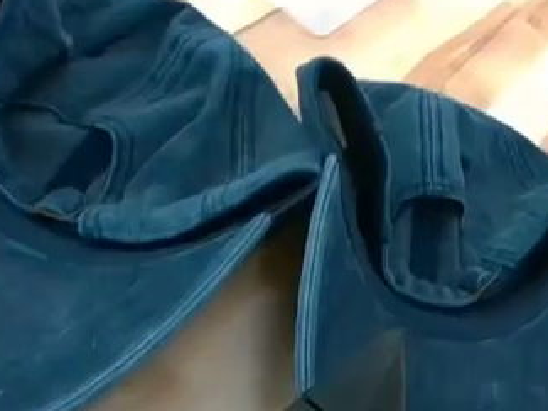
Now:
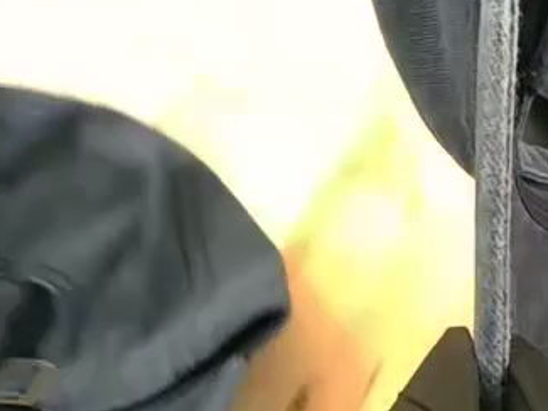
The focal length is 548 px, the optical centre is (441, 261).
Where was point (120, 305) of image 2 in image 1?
[167, 167]
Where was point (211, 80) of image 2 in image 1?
[288, 24]
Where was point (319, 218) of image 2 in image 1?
hidden
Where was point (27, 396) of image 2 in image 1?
[68, 215]
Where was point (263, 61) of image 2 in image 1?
[336, 21]
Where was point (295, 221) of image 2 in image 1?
hidden
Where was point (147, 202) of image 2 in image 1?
[211, 91]
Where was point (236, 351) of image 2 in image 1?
[265, 211]
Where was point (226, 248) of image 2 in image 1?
[273, 145]
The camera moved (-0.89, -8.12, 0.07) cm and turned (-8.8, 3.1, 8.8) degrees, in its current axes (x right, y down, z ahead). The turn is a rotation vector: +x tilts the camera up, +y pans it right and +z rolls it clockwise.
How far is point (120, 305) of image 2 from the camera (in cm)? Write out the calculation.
In image 1: (167, 167)
Lens distortion: small
With the camera's turn undone = (167, 167) rotated by (8.8, -3.1, -8.8) degrees = (100, 122)
Shift in y = 122 - 305 = -183 px
Pixels from centre = 122 - 261 = -139 px
Depth = (focal length * move down - pixels from centre * move ahead) / shift = (548 * (-8.12) - (-139) * 0.07) / (-183) = (-4449.76 - (-9.73)) / (-183) = -4440.03 / (-183) = 24.3 cm
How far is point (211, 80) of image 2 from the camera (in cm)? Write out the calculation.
In image 1: (288, 24)
Lens distortion: small
With the camera's turn undone = (288, 24) rotated by (8.8, -3.1, -8.8) degrees = (196, -57)
Shift in y = -57 - 80 = -137 px
Pixels from centre = -57 - 261 = -318 px
Depth = (focal length * move down - pixels from centre * move ahead) / shift = (548 * (-8.12) - (-318) * 0.07) / (-137) = (-4449.76 - (-22.26)) / (-137) = -4427.5 / (-137) = 32.3 cm
